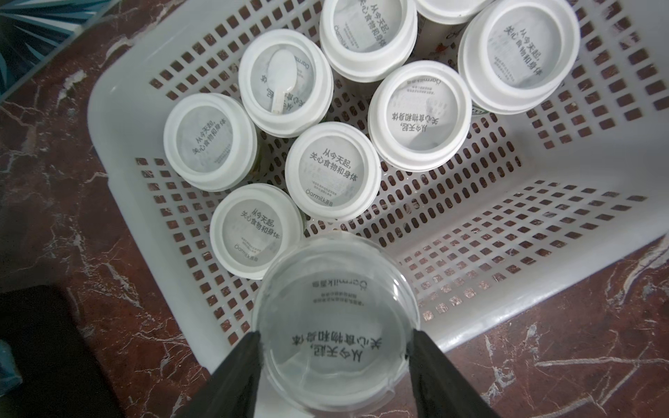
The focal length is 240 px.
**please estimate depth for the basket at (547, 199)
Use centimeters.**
Approx. 19.0 centimeters

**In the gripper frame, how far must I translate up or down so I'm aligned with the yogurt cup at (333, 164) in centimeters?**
3.5 centimeters up

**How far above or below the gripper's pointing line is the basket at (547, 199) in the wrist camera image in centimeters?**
0.8 centimeters up

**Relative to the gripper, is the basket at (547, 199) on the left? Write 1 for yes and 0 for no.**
0

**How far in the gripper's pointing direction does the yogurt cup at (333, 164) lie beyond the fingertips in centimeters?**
Approx. 11.1 centimeters

